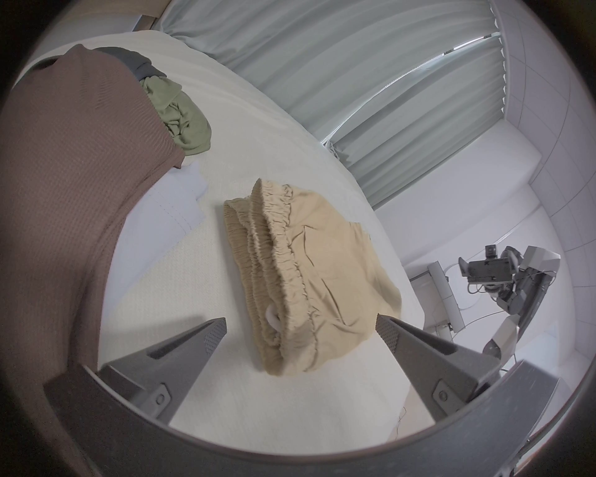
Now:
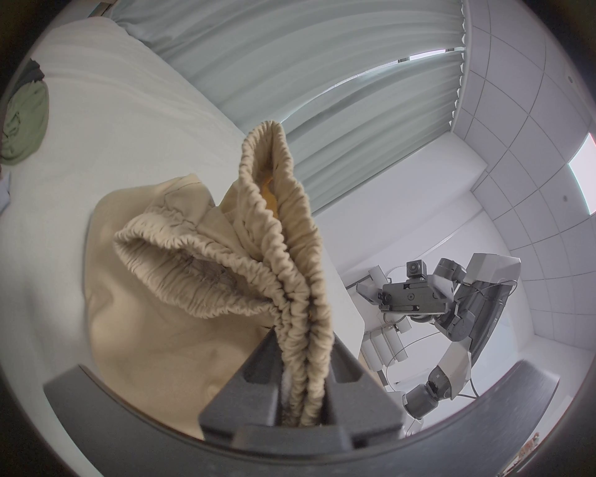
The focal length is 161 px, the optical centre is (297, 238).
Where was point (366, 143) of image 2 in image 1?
[425, 135]
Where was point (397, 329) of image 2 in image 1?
[451, 328]
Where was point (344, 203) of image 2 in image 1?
[404, 196]
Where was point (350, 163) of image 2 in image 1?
[410, 156]
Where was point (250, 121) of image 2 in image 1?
[317, 123]
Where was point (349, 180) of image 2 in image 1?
[409, 173]
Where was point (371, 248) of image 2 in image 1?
[432, 242]
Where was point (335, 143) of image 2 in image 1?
[395, 138]
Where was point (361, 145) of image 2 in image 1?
[420, 138]
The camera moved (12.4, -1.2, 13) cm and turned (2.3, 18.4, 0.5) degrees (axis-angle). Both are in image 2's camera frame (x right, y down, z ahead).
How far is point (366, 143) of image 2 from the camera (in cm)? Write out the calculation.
Match in image 1: (425, 135)
Lens distortion: too large to triangulate
Depth ≈ 146.1 cm
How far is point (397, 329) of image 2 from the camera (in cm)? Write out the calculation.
Match in image 1: (451, 328)
Lens distortion: too large to triangulate
Depth ≈ 180.8 cm
